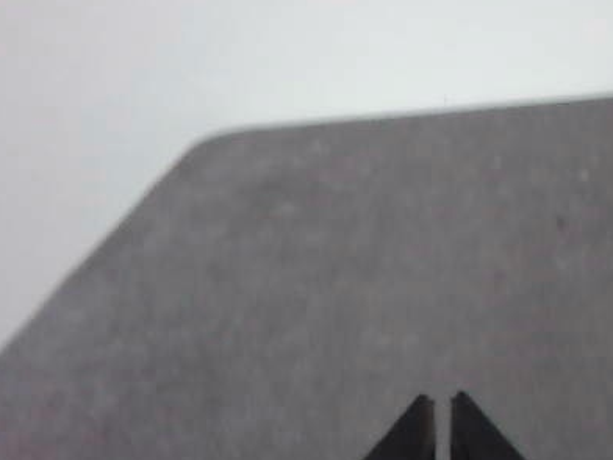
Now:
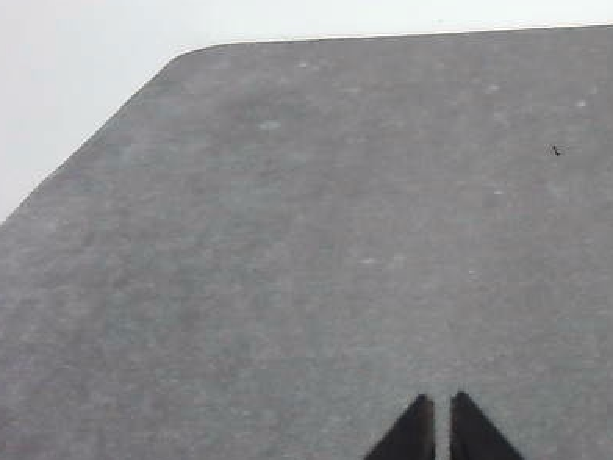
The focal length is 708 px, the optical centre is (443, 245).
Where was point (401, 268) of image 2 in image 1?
[415, 347]
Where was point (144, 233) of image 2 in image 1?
[168, 321]
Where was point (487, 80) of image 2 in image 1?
[491, 156]
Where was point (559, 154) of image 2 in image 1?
[563, 227]
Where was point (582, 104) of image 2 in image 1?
[585, 176]
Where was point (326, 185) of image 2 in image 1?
[340, 266]
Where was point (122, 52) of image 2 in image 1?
[144, 141]
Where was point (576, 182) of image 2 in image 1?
[581, 254]
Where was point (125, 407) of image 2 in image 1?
out of view
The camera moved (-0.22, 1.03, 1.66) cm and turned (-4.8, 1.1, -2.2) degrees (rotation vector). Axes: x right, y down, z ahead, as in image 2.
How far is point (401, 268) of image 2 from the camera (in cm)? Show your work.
Match in image 1: (415, 347)
Lens distortion: small
Without the rotation = (415, 347) rotated by (4.8, -1.1, 2.2) degrees = (399, 286)
Parallax in y = 286 - 268 = 18 px
Pixels from centre = 286 - 245 = 41 px
Depth = (focal length * move down - pixels from centre * move ahead) / parallax = (708 * 1.03 - 41 * 1.66) / 18 = (729.24 - 68.06) / 18 = 661.18 / 18 = 36.7 cm
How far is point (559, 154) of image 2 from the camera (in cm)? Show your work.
Match in image 1: (563, 227)
Lens distortion: small
Without the rotation = (563, 227) rotated by (4.8, -1.1, 2.2) degrees = (551, 172)
Parallax in y = 172 - 154 = 18 px
Pixels from centre = 172 - 245 = -73 px
Depth = (focal length * move down - pixels from centre * move ahead) / parallax = (708 * 1.03 - (-73) * 1.66) / 18 = (729.24 - (-121.18)) / 18 = 850.42 / 18 = 47.2 cm
